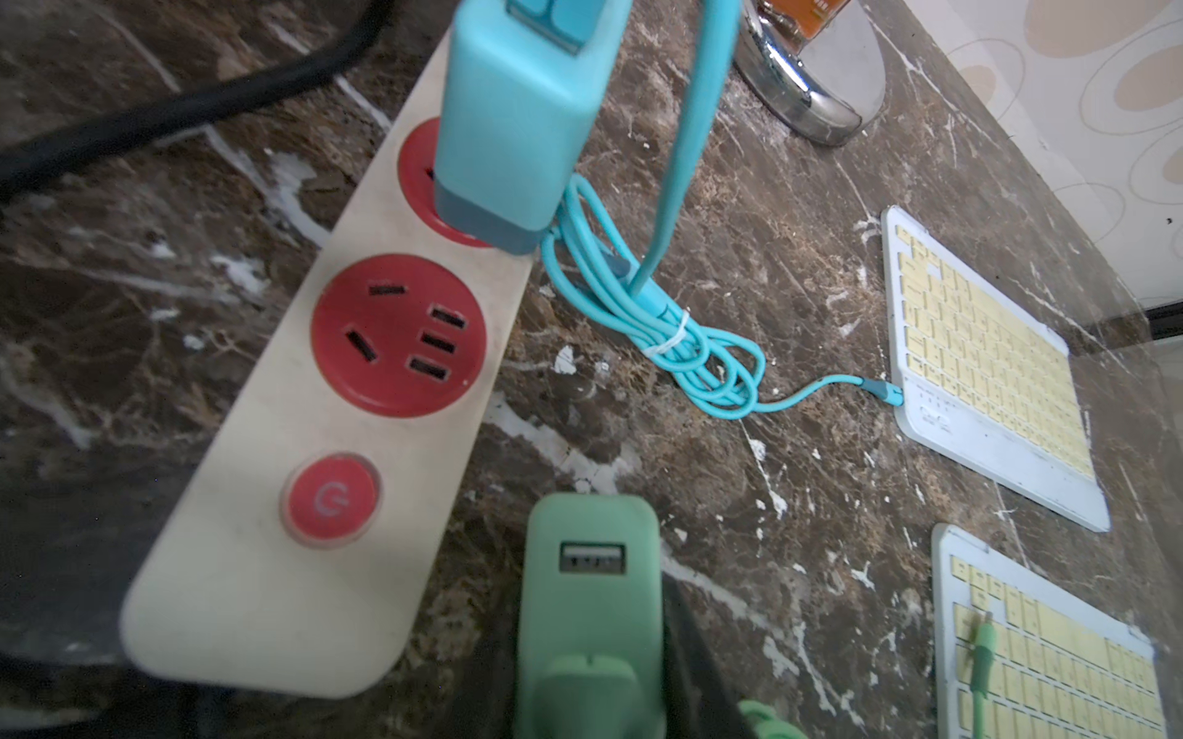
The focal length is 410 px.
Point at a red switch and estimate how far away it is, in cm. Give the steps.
Pixel: (331, 500)
Edges: (313, 462), (351, 539)
Apparent span = √((351 - 313)² + (539 - 462)²) = 86 px
Real span ≈ 1.6 cm
Depth = focal length × real span / apparent span = 410 × 1.6 / 86 = 7.6 cm
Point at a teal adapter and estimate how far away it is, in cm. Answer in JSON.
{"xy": [512, 127], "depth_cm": 7.1}
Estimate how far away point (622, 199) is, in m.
0.18
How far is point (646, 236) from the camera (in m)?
0.18
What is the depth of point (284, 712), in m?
0.09
